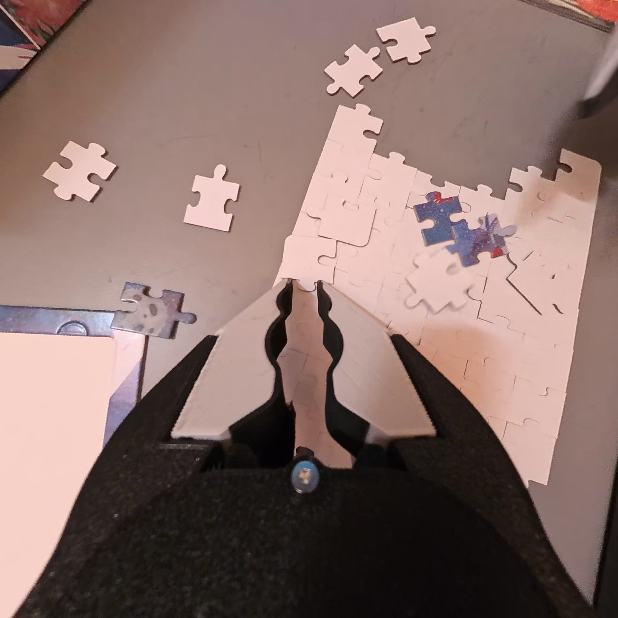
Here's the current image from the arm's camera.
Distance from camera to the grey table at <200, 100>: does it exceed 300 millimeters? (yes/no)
no
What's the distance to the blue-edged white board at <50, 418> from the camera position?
137 millimeters
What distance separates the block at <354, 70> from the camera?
177 millimeters
